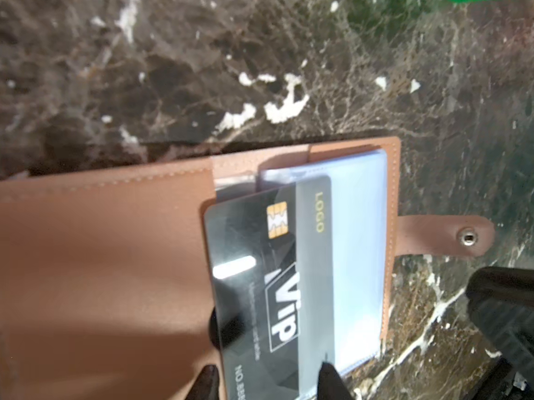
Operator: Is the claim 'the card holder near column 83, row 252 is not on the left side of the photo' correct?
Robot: no
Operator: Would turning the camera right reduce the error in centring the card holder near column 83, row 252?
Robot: no
